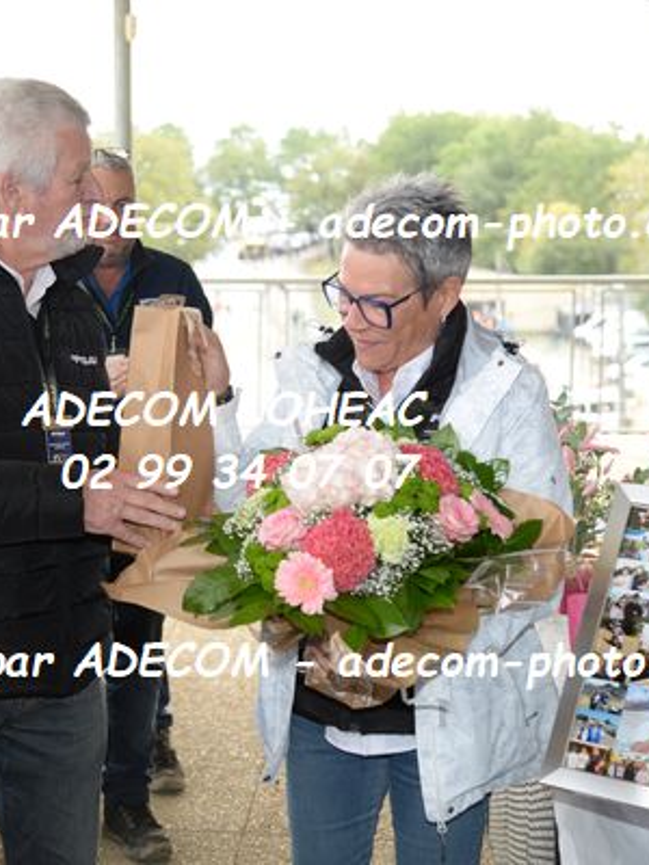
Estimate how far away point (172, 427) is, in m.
2.28
